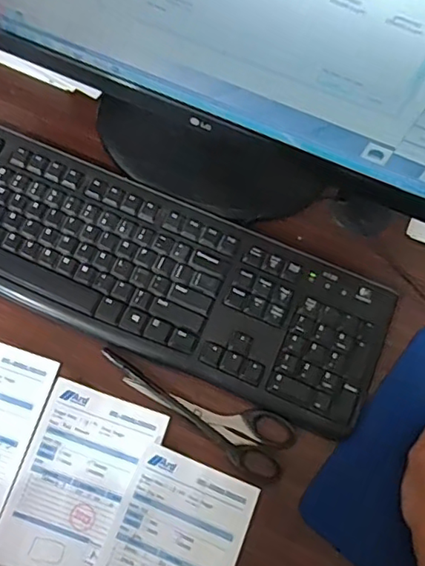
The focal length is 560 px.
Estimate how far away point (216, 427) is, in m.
0.486
